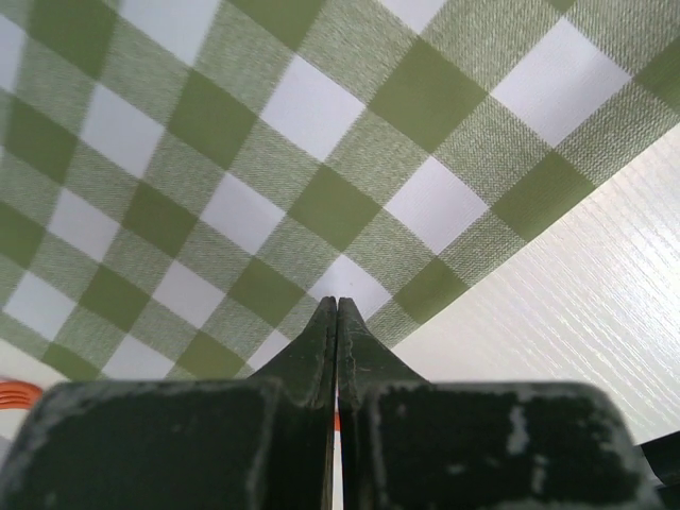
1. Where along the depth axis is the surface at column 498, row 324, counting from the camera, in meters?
0.160
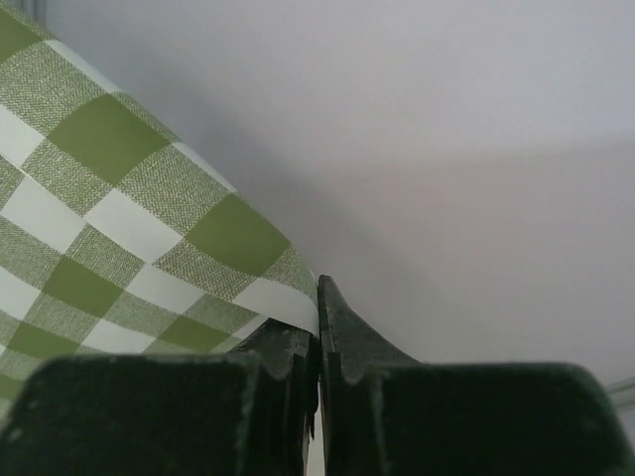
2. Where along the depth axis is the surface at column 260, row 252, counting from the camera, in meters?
0.116
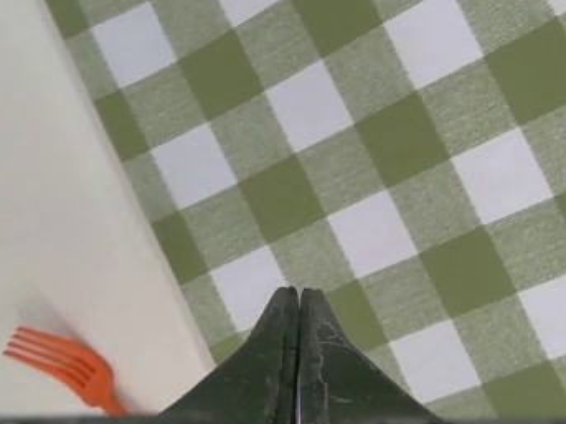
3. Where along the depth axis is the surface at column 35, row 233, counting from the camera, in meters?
0.285
